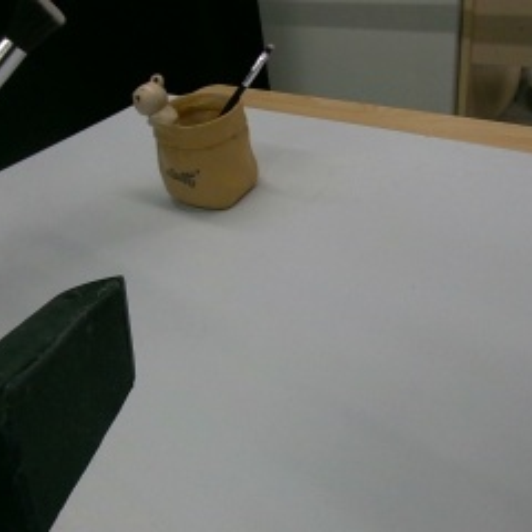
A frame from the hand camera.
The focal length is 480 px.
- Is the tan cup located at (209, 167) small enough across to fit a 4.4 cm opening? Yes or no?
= no
